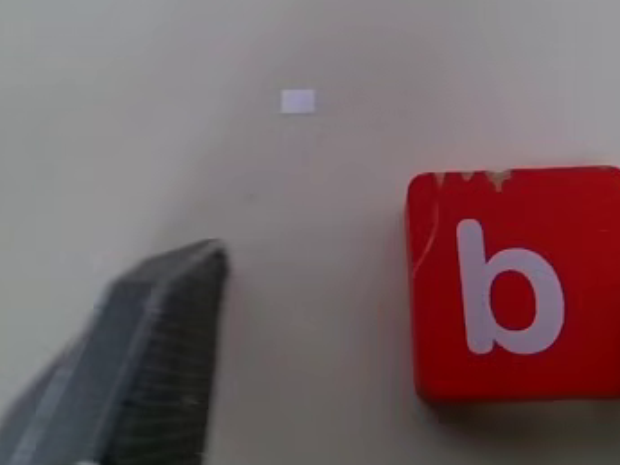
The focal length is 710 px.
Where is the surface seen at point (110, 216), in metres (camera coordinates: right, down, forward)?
(-0.031, -0.003, 0.109)

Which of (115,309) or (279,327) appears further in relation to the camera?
(279,327)

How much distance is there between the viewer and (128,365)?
2.63 inches

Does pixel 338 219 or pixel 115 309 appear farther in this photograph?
pixel 338 219

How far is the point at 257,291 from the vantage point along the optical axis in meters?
0.104

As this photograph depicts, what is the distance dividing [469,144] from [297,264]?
0.034 meters

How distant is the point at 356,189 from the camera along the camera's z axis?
0.110m

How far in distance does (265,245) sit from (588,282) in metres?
0.046

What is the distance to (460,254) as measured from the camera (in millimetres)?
94

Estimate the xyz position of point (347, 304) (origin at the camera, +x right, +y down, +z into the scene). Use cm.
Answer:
(0.5, 1.0, 10.4)

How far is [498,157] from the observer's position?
0.111 meters

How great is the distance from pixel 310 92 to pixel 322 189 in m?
0.017

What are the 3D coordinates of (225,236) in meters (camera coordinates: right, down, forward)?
(-0.013, 0.001, 0.108)

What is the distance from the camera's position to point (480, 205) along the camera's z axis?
96mm

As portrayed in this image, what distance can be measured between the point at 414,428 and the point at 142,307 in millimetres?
44

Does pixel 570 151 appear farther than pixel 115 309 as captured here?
Yes

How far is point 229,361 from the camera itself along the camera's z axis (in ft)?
0.327

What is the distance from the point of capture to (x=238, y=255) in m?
0.106

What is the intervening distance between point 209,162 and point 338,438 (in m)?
0.047

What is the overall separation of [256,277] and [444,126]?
1.52 inches

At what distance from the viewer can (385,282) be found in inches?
4.14
